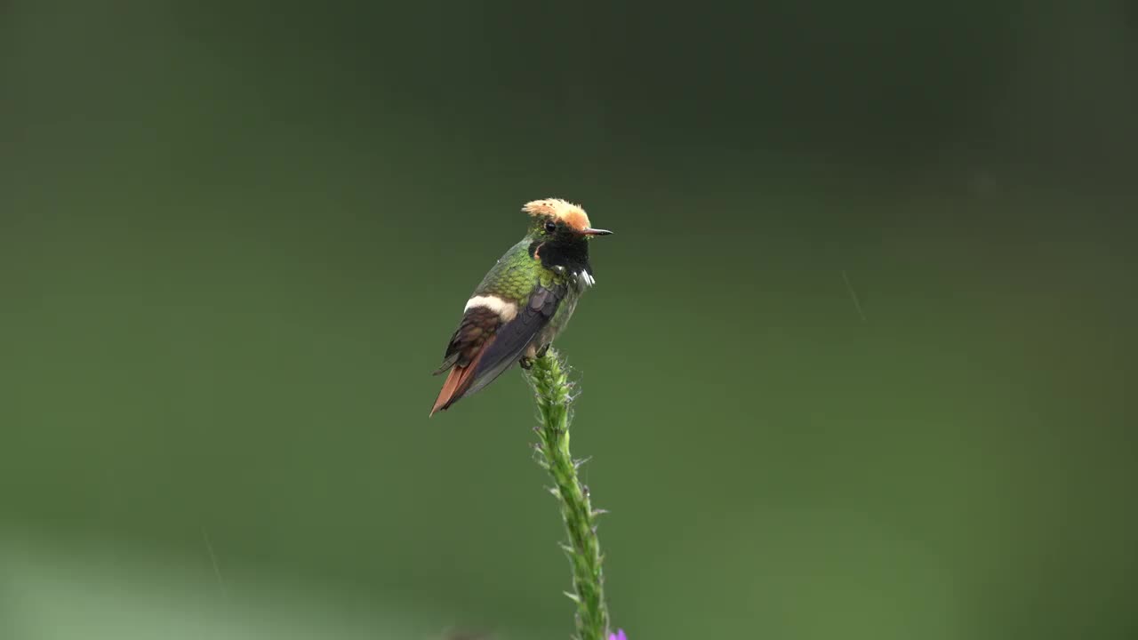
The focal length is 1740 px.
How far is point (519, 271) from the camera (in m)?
0.42
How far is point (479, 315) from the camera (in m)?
0.40
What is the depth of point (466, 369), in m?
0.40
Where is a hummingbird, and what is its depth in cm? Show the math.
Location: (521, 300)
Opposite edges: (433, 414), (583, 210)
Span in pixels = √((583 - 433)² + (414 - 210)²) = 253 px
True span ≈ 6.0 cm
Depth = focal length · true span / span in pixels = 1740 · 6.0 / 253 = 41.3 cm
